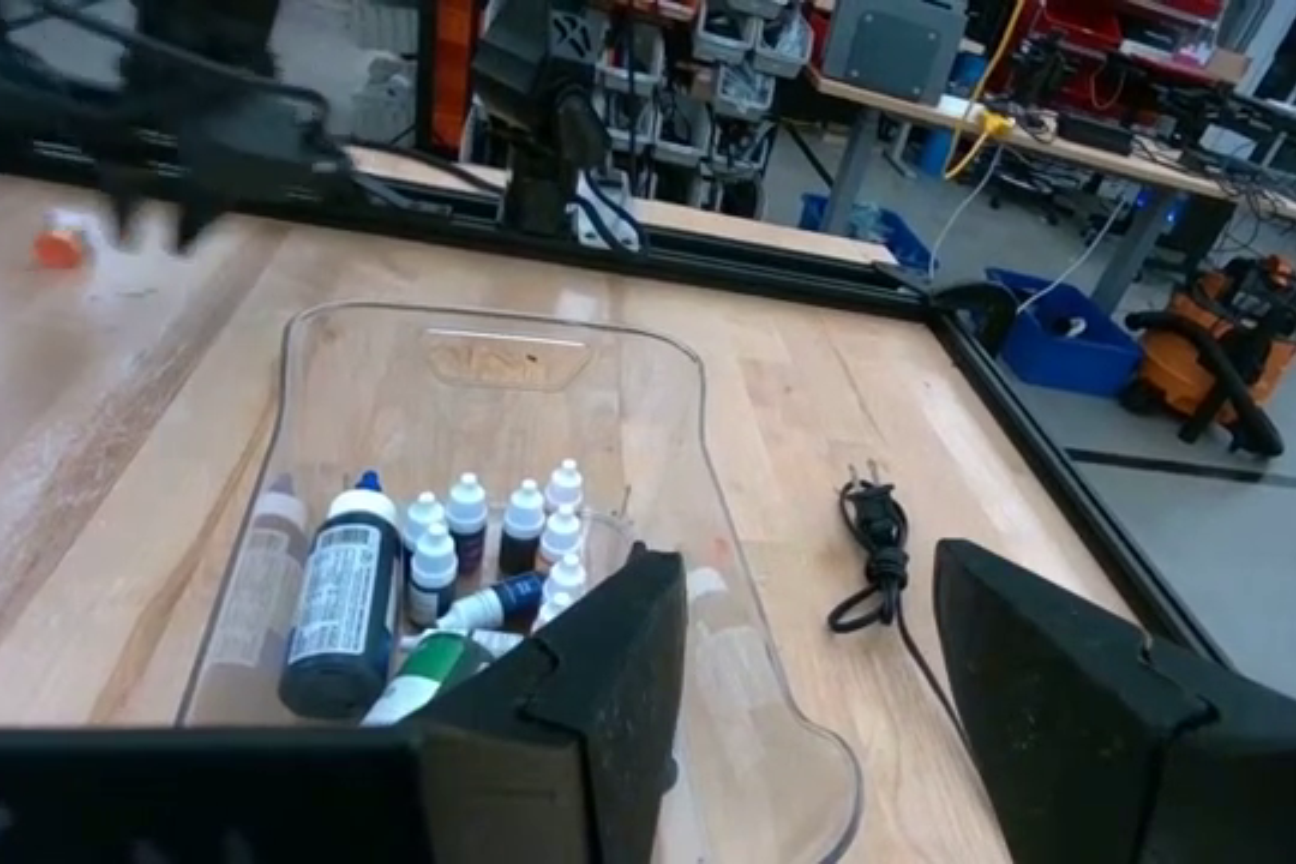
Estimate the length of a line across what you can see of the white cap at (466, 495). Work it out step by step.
Physical size ≈ 2.6 cm
Opposite edges: (466, 474), (466, 534)
Apparent size = 534 - 474 = 60 px
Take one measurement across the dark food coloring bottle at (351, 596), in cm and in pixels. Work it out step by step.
Physical size ≈ 3.3 cm
Opposite edges: (304, 586), (395, 607)
Apparent size = sqrt((395 - 304)^2 + (607 - 586)^2) = 93 px
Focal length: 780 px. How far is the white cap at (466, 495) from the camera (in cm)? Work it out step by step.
Depth = focal length * physical size / apparent size = 780 * 2.6 / 60 = 33.8 cm
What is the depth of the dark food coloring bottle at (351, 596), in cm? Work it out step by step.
Depth = focal length * physical size / apparent size = 780 * 3.3 / 93 = 27.7 cm
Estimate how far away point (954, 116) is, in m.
2.145
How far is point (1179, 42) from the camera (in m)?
3.605
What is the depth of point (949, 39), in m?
2.079
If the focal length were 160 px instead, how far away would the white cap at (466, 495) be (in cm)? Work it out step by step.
Depth = focal length * physical size / apparent size = 160 * 2.6 / 60 = 6.9 cm
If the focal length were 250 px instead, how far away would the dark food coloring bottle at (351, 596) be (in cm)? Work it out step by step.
Depth = focal length * physical size / apparent size = 250 * 3.3 / 93 = 8.9 cm
